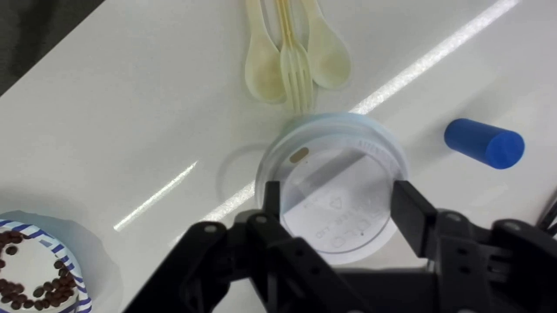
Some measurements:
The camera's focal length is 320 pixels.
### Nearer to camera: point (169,195), or the lid @ (332,185)?
lid @ (332,185)

### Need depth of point (324,66) from the camera. Answer in cm. Leave out the unit.
26

### What's the depth of point (63,49) in this frame (cm)? Leave out the unit.
26

### How far from the camera would you say point (406,35) is (cm)? Leave out the unit.
27

### How far is the lid @ (332,185) from point (169,195) (cm)? Leave out the unit.
19

### What's the 3D distance point (324,66) to point (406,35) (cm)? Leave out the unit.
7

### Point (349,223) — depth (cm)? Leave out the unit.
17

### farther from camera: point (273,64) or point (296,294)?
point (273,64)

